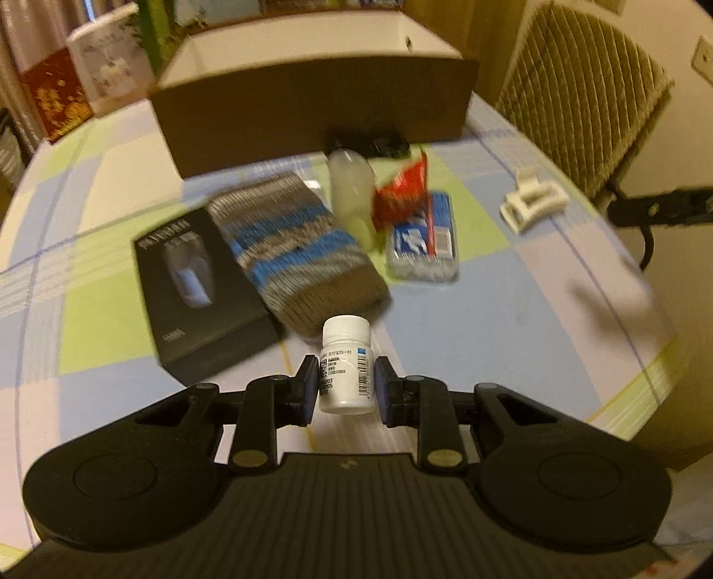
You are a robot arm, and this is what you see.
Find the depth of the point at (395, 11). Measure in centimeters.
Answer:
Roughly 40.1 cm from the viewpoint.
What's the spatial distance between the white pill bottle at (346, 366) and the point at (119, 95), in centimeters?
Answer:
Close to 61.4 cm.
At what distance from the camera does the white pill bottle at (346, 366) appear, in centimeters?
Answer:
13.6 cm from the camera.
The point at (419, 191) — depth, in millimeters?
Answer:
The camera is 243 mm from the point at (419, 191).
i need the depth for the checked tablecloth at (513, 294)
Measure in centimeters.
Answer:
It's roughly 26.5 cm from the lens.
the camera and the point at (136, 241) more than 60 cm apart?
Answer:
nope
